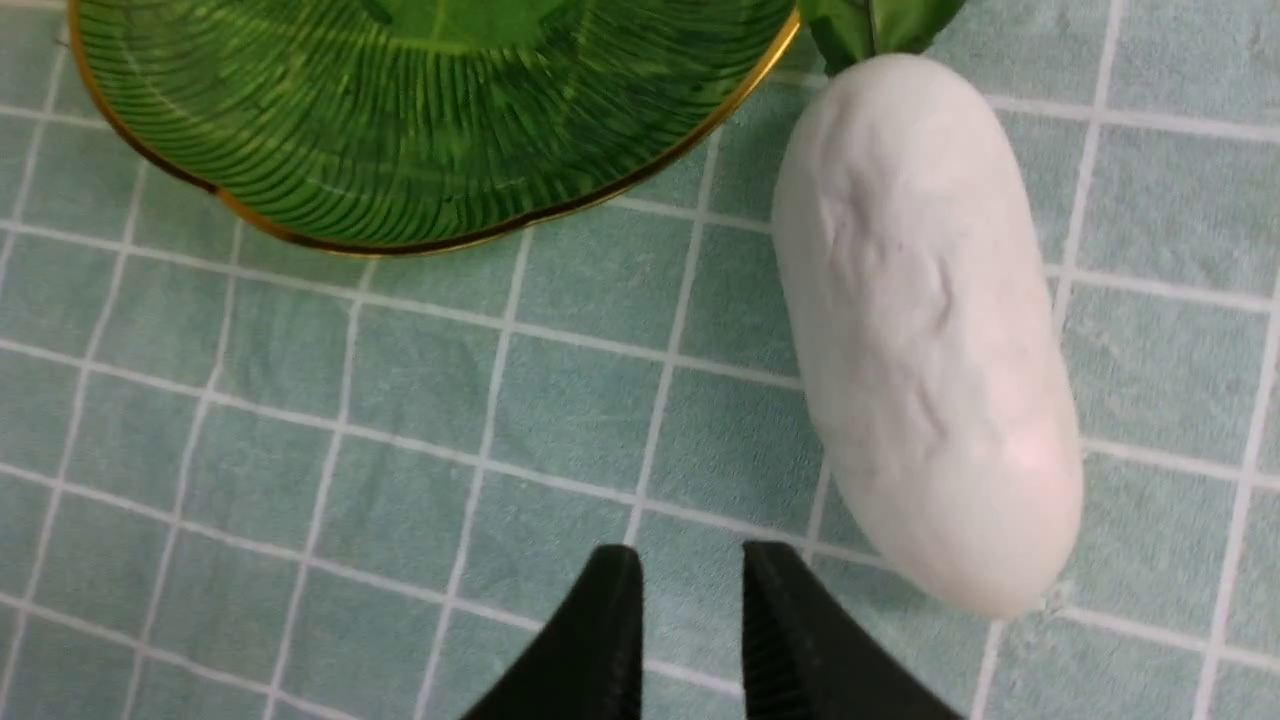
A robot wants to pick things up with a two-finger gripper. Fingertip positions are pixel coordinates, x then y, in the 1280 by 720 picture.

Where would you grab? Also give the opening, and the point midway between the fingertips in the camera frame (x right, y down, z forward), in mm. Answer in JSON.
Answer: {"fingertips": [[756, 377], [1093, 309]], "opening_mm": 77, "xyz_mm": [61, -8, 214]}

